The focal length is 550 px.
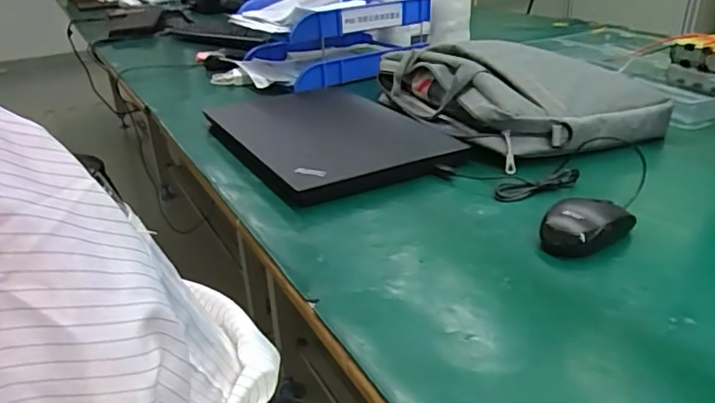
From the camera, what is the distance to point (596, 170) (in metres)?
0.714

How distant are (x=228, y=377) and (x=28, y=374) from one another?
0.148m

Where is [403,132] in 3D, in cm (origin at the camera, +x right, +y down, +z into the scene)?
(6.6, -9.9, 79.3)

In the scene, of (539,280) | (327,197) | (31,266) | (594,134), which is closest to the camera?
(31,266)

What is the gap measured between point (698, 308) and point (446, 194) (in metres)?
0.286

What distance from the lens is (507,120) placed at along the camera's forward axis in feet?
2.340

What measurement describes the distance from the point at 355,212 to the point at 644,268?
0.292 metres

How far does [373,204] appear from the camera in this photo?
64.3 cm

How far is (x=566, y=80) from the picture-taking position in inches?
31.51

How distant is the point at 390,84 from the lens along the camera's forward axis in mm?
961

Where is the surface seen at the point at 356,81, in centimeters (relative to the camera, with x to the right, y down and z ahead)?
(-0.2, -24.0, 110.8)

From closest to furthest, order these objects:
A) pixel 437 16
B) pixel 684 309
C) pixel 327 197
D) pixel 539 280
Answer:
pixel 684 309
pixel 539 280
pixel 327 197
pixel 437 16

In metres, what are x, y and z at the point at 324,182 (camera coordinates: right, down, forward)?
(-0.038, -0.021, 0.625)

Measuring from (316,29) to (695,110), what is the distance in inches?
26.40

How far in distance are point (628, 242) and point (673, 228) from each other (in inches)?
2.44

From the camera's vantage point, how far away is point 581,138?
29.00 inches

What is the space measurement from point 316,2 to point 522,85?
57.4cm

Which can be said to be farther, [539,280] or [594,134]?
[594,134]

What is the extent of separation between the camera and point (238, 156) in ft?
2.490

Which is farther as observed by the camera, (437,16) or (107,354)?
(437,16)

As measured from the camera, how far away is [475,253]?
0.534 metres

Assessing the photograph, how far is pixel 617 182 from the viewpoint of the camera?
66.4 centimetres
